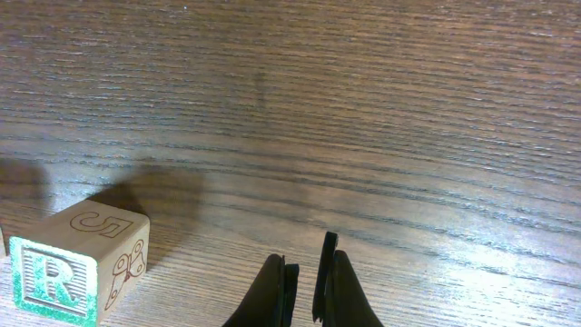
Need depth of the surface at (330,33) from the camera.
=> 95 mm
Tell me how far into the scene the surface at (531,121) sits, measured from the camera.
=> 96 mm
Guess how far the surface at (159,273) is from the lens.
=> 129 mm
If I'm looking through this camera, how far away is the surface at (320,107)?
=> 102 mm
Find the distance between the surface at (404,47) and the surface at (330,33).
=> 24 mm
between the surface at (404,47) and the surface at (177,312) which is further from camera
=> The surface at (177,312)
Estimate how far from the lens the surface at (169,50) is.
=> 102 mm
